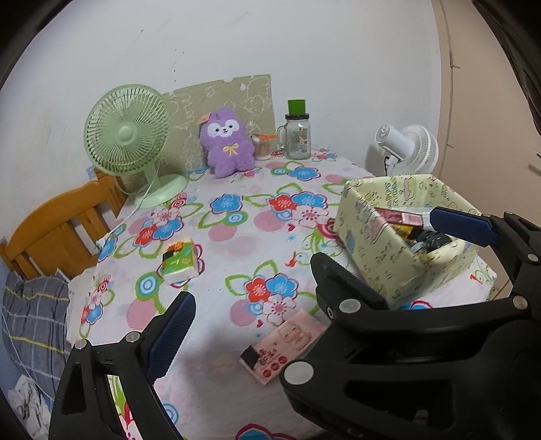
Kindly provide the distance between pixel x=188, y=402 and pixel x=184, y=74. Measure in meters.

0.738 m

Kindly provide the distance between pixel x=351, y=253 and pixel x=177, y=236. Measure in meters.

0.308 m

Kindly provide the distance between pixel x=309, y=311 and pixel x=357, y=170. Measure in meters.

0.440 m

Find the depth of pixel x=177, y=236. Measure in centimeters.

36.9 cm

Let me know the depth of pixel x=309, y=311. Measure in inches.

9.1 in

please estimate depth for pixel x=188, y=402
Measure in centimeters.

15.3 cm

